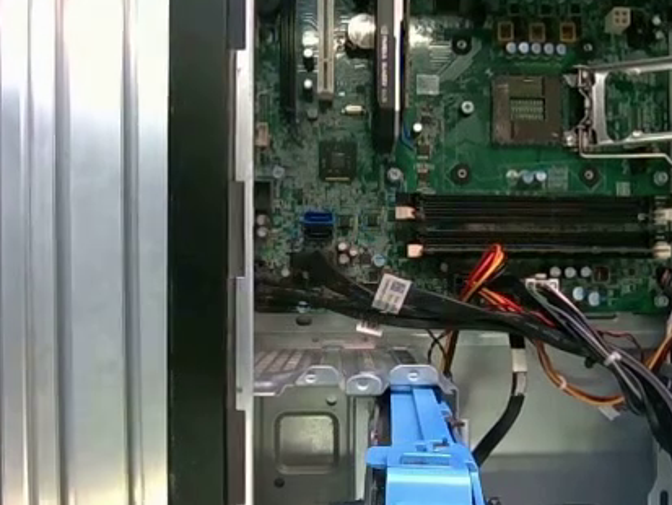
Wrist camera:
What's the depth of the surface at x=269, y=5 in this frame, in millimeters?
372 mm
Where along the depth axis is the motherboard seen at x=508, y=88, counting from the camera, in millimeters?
371 mm
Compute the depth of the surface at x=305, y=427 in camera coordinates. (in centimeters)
37.8 cm
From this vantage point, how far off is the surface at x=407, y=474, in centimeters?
13.0 cm
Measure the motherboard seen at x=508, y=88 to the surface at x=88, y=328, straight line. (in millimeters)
281 mm
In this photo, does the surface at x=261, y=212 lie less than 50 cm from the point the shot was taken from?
Yes
